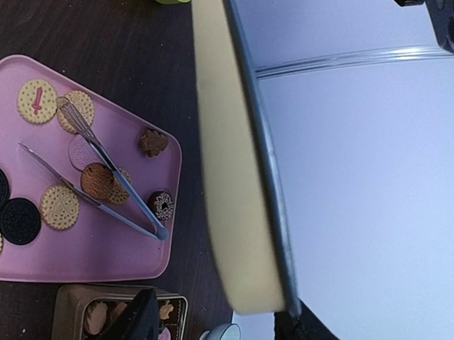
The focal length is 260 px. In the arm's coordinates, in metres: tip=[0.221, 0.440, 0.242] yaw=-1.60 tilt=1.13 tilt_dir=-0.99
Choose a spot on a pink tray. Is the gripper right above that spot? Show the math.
Pink tray: pixel (99, 249)
Where the gripper would land: (23, 236)
Error right in the picture ~ 0.101 m
Error up in the picture ~ -0.022 m
Picture right, in the arm's axes = (cos(yaw), sin(yaw)) = (cos(-1.60), sin(-1.60)) = (-0.029, -1.000)
Picture up, in the arm's axes = (-sin(yaw), cos(yaw)) = (1.000, -0.029)
Move = error right * picture right + error up * picture up = 0.101 * (-0.029, -1.000) + (-0.022) * (1.000, -0.029) = (-0.025, -0.100) m
Goal = tip + move = (0.221, 0.440) + (-0.025, -0.100) = (0.196, 0.340) m
Length of the move = sqrt((-0.025)**2 + (-0.100)**2) = 0.103 m
Lined up (within 0.02 m)? 0.103 >= 0.02, so no
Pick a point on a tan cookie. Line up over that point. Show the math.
Tan cookie: pixel (36, 99)
Where the gripper would land: (23, 236)
Error right in the picture ~ 0.005 m
Error up in the picture ~ 0.139 m
Picture right, in the arm's axes = (cos(yaw), sin(yaw)) = (cos(-1.60), sin(-1.60)) = (-0.029, -1.000)
Picture up, in the arm's axes = (-sin(yaw), cos(yaw)) = (1.000, -0.029)
Move = error right * picture right + error up * picture up = 0.005 * (-0.029, -1.000) + 0.139 * (1.000, -0.029) = (0.139, -0.009) m
Goal = tip + move = (0.221, 0.440) + (0.139, -0.009) = (0.360, 0.431) m
Length of the move = sqrt(0.139**2 + (-0.009)**2) = 0.139 m
Lined up to begin with (within 0.02 m)? 0.139 >= 0.02, so no
